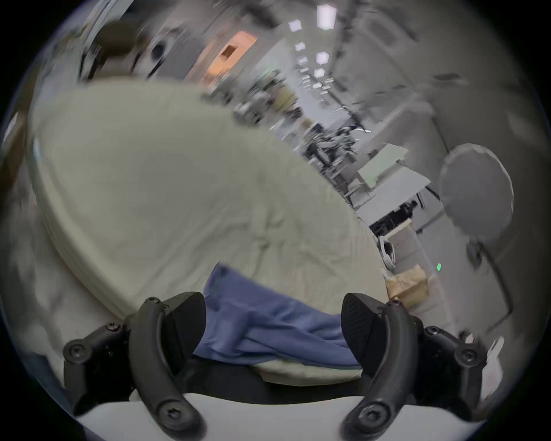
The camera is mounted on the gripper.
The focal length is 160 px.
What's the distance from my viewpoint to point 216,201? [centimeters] The depth is 26.2cm.
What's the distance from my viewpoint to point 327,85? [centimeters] The depth is 489.1cm.
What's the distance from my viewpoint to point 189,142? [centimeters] The depth is 29.3cm.
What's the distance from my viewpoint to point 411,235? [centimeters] The depth is 108.8cm.
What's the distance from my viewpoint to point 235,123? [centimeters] The depth is 52.8cm.
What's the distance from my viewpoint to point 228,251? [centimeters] The depth is 22.5cm.
